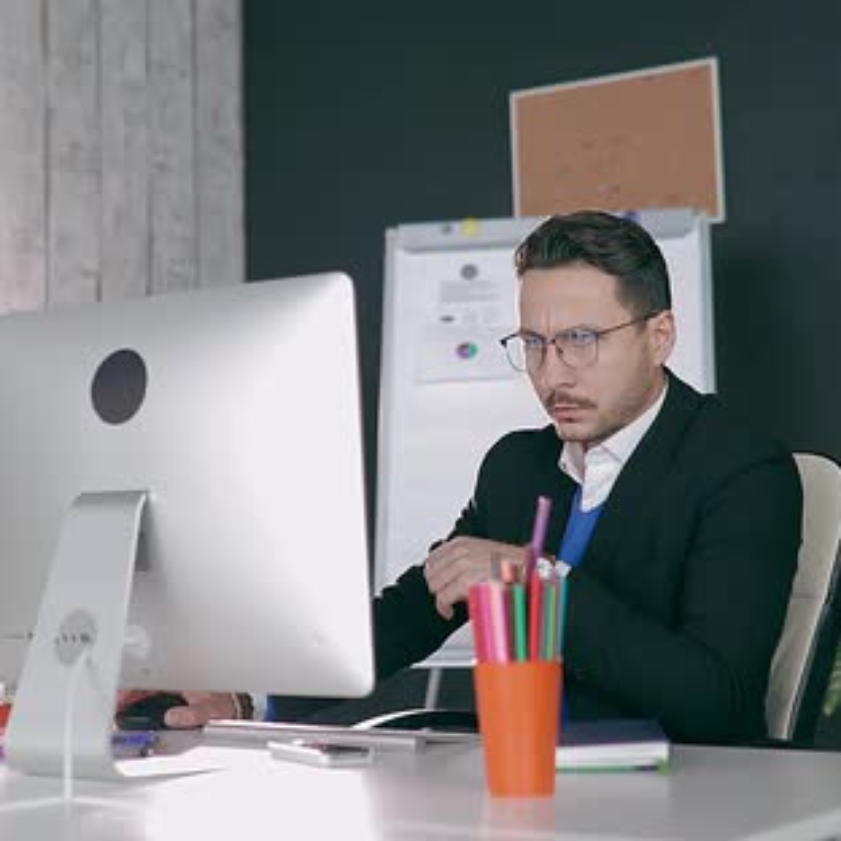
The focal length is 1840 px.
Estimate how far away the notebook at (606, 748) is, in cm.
165.7
